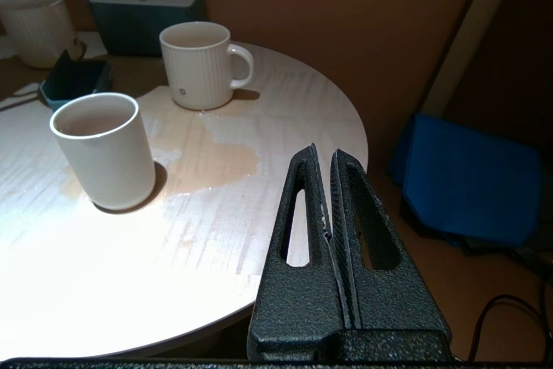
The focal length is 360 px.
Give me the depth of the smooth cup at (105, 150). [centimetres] It's roughly 30.4 centimetres from the lens.
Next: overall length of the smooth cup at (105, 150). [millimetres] I make the smooth cup at (105, 150) about 116 millimetres.
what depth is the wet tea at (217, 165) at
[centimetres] 42.1 centimetres.
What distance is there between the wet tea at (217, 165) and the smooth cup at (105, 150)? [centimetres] Estimated: 13.7 centimetres.
